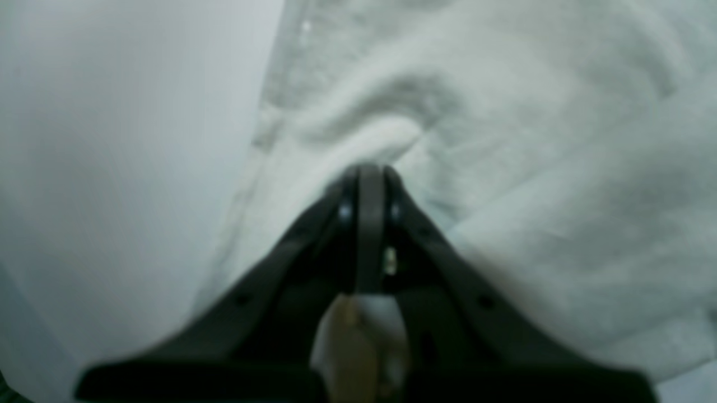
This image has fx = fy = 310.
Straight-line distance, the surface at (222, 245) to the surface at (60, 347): fifteen centimetres.
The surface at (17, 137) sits fifteen centimetres from the camera.
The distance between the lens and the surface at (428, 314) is eight centimetres.
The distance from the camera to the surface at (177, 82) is thirteen centimetres.
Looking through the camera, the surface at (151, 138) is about fourteen centimetres away.
